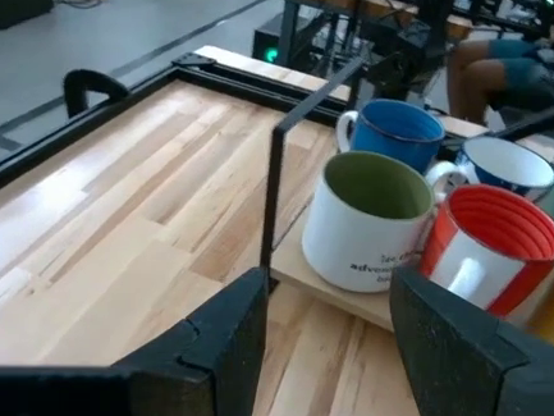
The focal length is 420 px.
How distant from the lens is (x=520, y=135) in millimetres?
591

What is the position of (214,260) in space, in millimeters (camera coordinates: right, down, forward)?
(-64, 54, 429)

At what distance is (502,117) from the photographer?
6.833 feet

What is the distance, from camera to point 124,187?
499 millimetres

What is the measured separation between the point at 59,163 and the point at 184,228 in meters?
0.190

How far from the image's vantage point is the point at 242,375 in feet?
0.241

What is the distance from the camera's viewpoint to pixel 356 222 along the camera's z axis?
30.8 cm

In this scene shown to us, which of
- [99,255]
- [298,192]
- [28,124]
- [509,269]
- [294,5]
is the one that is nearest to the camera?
[509,269]

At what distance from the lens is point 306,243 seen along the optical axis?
36.7 centimetres

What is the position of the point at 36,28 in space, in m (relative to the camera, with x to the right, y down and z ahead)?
(-1.759, -1.311, 3.116)

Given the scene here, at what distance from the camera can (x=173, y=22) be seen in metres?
3.685

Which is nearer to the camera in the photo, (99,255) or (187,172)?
(99,255)

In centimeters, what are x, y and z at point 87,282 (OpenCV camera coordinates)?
(-17.4, 6.8, 38.7)

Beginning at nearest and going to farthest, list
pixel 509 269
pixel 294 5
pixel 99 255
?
pixel 509 269 → pixel 99 255 → pixel 294 5

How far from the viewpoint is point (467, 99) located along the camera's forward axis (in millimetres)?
2060

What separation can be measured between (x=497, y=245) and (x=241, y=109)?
477mm

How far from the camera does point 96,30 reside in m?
3.280

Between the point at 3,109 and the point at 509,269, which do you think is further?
the point at 3,109

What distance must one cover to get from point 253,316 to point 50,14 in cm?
406.9

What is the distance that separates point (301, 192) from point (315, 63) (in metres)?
2.188

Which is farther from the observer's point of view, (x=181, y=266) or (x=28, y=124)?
(x=28, y=124)

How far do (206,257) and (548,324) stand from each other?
309 millimetres

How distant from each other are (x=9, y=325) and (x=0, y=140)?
2.027m
